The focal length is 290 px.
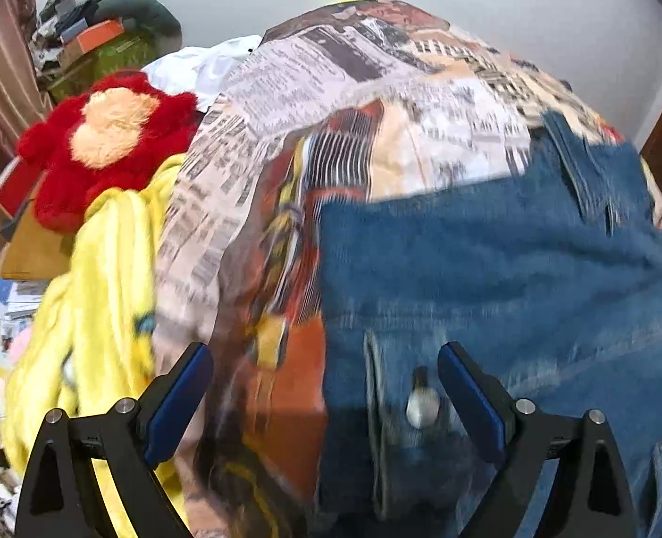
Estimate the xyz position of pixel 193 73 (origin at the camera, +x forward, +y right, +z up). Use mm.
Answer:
(426, -269, 383)

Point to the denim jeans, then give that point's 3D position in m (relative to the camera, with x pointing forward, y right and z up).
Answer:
[489, 282], at (0.170, 0.104, -0.009)

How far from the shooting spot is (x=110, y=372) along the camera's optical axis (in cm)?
12.9

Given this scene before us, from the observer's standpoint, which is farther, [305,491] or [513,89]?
[513,89]

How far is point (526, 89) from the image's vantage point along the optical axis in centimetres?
26.9

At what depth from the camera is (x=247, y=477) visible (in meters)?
0.15

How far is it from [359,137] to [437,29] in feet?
1.32

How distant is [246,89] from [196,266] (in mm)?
265

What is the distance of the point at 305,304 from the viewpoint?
0.20 metres

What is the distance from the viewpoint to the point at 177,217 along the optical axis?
196 mm

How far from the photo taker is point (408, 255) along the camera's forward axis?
0.628 feet

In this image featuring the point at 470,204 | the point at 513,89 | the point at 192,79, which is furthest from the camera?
the point at 192,79

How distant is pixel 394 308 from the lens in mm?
169

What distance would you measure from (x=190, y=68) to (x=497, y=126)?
57.1cm

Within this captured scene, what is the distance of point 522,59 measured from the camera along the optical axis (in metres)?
0.45

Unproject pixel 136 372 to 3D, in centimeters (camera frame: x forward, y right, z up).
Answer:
(13.8, -11.7, -6.3)

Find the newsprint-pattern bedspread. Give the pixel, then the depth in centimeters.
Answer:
[305, 102], 31.1 centimeters

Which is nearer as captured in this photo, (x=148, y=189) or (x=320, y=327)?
(x=320, y=327)

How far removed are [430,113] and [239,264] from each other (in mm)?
227
